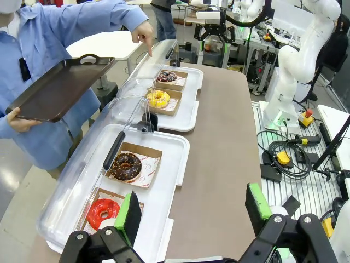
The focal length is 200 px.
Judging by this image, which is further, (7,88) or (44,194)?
(44,194)

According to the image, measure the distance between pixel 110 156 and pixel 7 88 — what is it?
39.8 cm

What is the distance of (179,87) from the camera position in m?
0.85

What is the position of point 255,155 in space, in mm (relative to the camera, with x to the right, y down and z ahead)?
(279, 73, 640)

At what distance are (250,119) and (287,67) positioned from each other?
0.32 meters

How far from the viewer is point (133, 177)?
0.53m

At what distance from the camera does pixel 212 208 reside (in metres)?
0.51

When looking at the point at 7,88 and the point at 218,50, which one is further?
the point at 218,50

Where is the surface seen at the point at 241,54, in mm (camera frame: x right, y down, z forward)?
(1078, -1280, 2896)

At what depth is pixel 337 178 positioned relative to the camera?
2.298 ft

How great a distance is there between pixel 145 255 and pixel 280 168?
632 mm

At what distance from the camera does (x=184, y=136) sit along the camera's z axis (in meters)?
0.68

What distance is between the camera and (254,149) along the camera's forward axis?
657 millimetres

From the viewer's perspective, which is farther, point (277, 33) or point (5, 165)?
point (277, 33)

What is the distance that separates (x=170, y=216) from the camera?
0.48m

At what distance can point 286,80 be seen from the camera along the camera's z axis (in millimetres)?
819

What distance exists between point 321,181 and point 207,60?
91.58 inches

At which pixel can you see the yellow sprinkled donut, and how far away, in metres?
(157, 98), 0.784 metres
